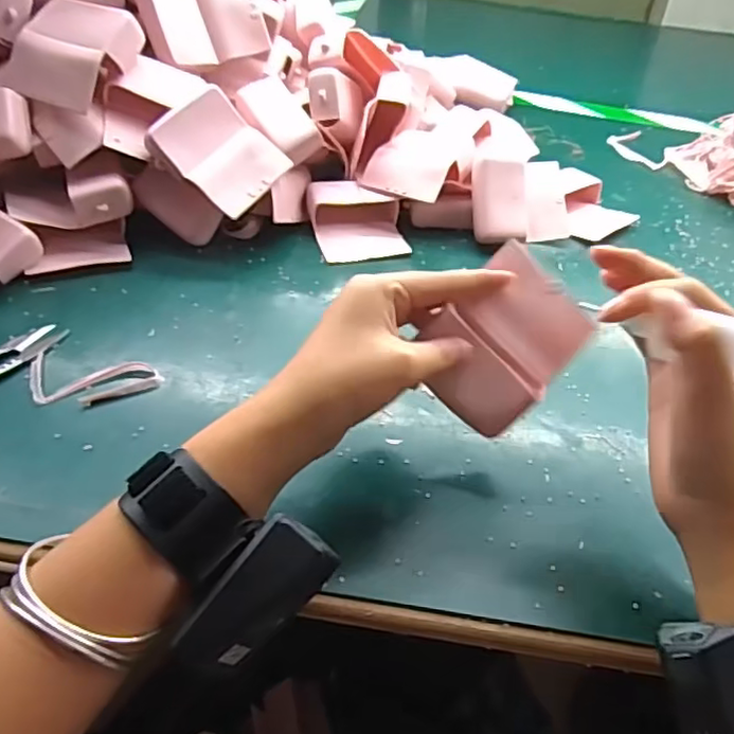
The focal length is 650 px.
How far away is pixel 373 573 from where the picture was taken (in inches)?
12.26

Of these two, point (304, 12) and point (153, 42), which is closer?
point (153, 42)

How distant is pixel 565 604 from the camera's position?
303 millimetres

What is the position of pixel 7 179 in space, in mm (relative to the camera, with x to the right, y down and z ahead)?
(-262, -136, 497)

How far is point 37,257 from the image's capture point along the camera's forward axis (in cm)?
46.7

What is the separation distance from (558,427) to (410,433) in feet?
0.301

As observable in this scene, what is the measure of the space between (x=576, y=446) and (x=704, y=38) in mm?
1667

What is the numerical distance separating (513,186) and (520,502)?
285mm

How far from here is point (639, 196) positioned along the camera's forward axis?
634mm

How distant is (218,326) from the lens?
0.445 meters

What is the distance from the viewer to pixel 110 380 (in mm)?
400

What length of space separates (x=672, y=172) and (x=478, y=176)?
0.280m

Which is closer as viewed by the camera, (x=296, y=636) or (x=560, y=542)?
(x=560, y=542)

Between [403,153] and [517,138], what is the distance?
0.166 meters

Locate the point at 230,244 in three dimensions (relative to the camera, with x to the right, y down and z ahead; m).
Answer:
(-0.106, -0.096, 0.523)

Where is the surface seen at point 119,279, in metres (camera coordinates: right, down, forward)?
(-0.175, -0.062, 0.476)

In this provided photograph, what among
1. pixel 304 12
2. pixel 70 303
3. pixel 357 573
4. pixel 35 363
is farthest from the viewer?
pixel 304 12

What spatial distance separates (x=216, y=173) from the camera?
48.5 centimetres

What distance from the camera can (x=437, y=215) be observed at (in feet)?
1.785

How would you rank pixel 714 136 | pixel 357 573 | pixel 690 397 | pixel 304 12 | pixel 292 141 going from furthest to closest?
1. pixel 714 136
2. pixel 304 12
3. pixel 292 141
4. pixel 357 573
5. pixel 690 397

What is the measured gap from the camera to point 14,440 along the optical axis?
360 mm

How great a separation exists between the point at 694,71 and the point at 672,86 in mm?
59

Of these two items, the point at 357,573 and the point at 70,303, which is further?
the point at 70,303
